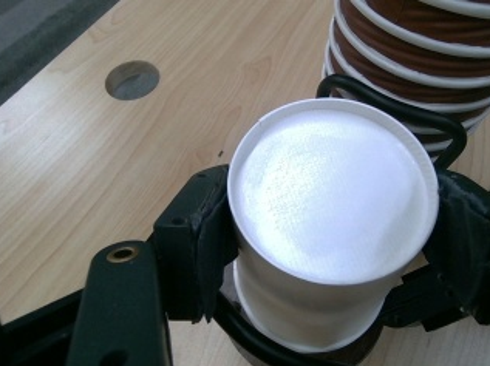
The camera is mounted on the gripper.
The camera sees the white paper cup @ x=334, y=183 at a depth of ninety-two millimetres.
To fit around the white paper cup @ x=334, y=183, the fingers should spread forty-nine millimetres.
